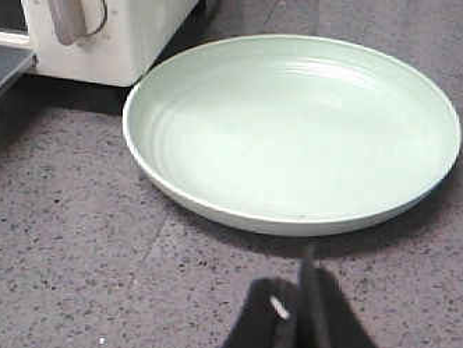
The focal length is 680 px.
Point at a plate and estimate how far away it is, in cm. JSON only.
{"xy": [272, 134], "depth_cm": 42.6}
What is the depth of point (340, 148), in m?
0.42
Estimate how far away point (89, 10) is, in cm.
38.9
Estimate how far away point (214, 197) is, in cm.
37.0
